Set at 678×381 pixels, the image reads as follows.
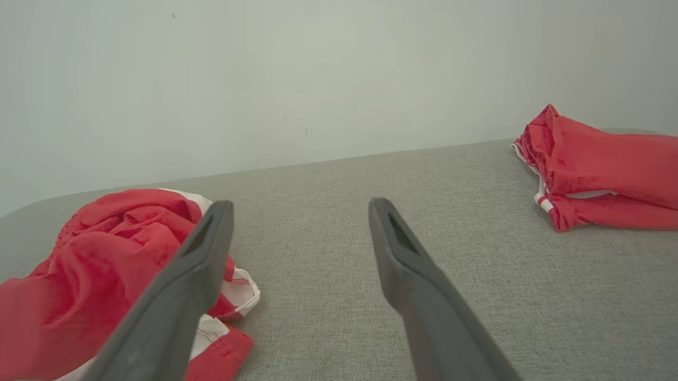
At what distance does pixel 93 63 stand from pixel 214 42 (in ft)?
0.858

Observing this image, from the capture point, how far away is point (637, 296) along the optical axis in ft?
0.724

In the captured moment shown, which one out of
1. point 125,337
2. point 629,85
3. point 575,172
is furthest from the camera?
point 629,85

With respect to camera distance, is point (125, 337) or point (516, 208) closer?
point (125, 337)

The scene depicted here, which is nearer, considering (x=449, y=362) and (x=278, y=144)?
(x=449, y=362)

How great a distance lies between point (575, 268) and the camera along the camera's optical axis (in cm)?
24.7

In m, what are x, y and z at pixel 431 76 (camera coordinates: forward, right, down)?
(0.591, 0.154, -0.193)

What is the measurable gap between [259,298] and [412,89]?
470 millimetres

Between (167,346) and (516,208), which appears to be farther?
(516,208)

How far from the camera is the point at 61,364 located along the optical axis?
19.1cm

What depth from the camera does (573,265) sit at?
250 mm

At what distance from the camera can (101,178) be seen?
2.406 ft

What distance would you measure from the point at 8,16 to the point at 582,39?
103.4 centimetres

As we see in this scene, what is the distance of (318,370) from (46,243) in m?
0.417

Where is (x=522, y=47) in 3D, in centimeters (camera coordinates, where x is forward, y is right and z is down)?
(56.3, 29.1, -22.8)

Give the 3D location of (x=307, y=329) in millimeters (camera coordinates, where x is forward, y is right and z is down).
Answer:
(229, -22, 96)

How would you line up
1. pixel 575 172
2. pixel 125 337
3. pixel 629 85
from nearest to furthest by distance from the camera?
pixel 125 337
pixel 575 172
pixel 629 85

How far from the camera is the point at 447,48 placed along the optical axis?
57.1 centimetres

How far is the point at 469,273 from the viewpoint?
0.836ft

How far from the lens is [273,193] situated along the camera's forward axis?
1.351 ft

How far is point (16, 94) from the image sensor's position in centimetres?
66.7

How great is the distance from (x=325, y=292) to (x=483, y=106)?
0.488 meters

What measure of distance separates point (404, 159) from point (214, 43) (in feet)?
1.328
